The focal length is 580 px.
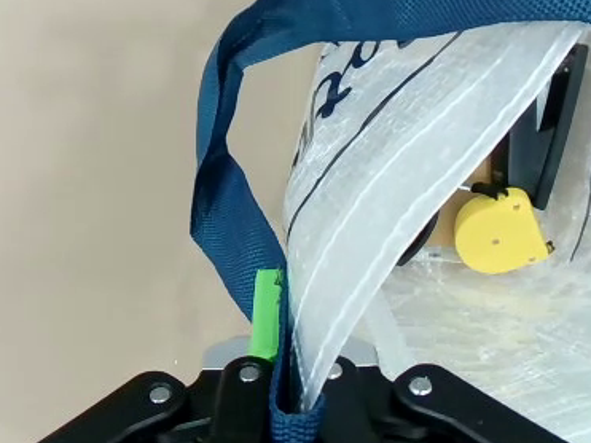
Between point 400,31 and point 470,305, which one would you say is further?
point 470,305

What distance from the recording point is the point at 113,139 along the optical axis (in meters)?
0.362

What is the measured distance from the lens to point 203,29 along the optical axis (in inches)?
13.90

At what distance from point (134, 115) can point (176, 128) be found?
1.12 inches

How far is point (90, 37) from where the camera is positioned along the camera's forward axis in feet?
1.130

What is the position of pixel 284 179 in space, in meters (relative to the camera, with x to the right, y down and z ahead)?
(-0.007, -0.028, 0.382)

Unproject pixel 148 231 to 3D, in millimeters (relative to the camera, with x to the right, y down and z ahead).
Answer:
(-98, 8, 380)

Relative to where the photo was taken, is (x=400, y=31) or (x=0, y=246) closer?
(x=400, y=31)

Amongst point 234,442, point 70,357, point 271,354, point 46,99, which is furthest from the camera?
point 70,357

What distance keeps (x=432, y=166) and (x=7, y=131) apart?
0.326m

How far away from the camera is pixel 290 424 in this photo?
0.341ft

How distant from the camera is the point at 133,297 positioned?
0.389m

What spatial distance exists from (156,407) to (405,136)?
0.076 m

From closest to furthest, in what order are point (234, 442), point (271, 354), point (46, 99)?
point (234, 442), point (271, 354), point (46, 99)

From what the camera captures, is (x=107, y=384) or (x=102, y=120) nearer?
(x=102, y=120)

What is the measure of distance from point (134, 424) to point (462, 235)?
11.87 inches

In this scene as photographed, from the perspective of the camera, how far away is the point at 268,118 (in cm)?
37.2

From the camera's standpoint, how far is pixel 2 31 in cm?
33.5

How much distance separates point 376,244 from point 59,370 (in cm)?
35.3

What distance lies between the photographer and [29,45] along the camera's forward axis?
0.340 meters

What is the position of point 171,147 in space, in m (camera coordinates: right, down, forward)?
(-0.081, -0.048, 0.368)

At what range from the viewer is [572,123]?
0.363 m

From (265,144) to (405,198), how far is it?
10.46 inches
